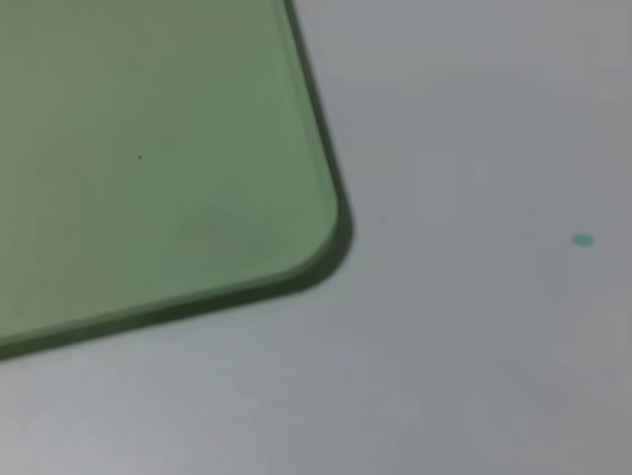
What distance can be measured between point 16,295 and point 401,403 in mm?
176

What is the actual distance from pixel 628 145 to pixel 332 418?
18.5cm

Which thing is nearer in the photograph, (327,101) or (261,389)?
(261,389)

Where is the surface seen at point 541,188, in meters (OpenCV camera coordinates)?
(0.101, -0.022, 0.420)

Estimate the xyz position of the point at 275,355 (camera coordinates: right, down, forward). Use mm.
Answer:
(-17, 49, 390)

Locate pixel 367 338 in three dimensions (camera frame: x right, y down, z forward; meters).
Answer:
(0.022, 0.042, 0.390)

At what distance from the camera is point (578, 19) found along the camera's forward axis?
0.468 m

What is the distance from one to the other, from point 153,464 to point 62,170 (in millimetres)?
155

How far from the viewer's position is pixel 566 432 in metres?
0.363

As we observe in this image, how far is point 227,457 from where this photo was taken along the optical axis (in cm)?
37.0

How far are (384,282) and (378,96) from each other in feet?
0.336

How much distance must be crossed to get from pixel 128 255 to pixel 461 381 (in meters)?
0.157

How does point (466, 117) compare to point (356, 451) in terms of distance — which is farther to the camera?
point (466, 117)

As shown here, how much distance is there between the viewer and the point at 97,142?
0.454 meters

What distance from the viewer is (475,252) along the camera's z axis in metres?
0.407

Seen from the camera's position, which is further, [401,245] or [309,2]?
[309,2]

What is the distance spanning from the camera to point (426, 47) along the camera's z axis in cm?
46.8

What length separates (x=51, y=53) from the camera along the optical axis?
487 mm

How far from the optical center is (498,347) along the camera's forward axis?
383 mm

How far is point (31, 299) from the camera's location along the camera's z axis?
41.2 centimetres

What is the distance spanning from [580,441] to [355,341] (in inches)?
3.78
